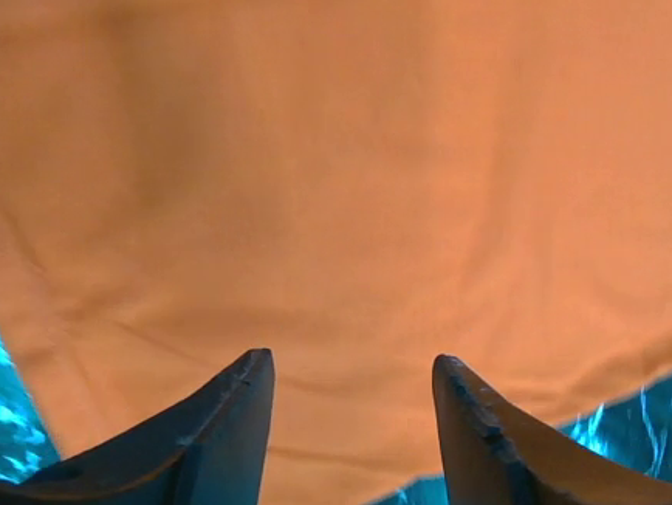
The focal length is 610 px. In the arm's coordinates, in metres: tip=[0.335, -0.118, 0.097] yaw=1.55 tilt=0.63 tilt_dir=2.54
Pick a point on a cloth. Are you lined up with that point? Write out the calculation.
Cloth: pixel (538, 146)
Spot straight below the gripper: (271, 266)
Gap right in the image ~ 0.110 m
Gap up in the image ~ 0.040 m
Image right, in the arm's axes = (cos(yaw), sin(yaw)) = (cos(1.55), sin(1.55)) = (0.021, 1.000)
Image up, in the arm's axes = (-sin(yaw), cos(yaw)) = (-1.000, 0.021)
Move = gap right * image right + gap up * image up = 0.110 * (0.021, 1.000) + 0.040 * (-1.000, 0.021) = (-0.038, 0.111) m
New position = tip + move = (0.335, -0.118) + (-0.038, 0.111) = (0.297, -0.007) m
Distance to move = sqrt((-0.038)**2 + 0.111**2) = 0.117 m
Lined up (within 0.02 m)? 0.117 >= 0.02, so no
